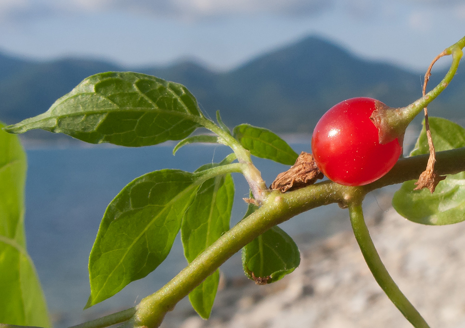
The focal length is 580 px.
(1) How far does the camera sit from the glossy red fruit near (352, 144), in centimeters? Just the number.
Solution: 6.5
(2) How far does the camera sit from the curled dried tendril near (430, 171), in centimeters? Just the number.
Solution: 6.5
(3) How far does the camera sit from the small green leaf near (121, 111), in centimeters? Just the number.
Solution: 7.4
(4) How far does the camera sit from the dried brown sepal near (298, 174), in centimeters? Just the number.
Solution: 7.1
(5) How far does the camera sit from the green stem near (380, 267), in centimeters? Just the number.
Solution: 7.1
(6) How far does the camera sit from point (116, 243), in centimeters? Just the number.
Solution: 7.4
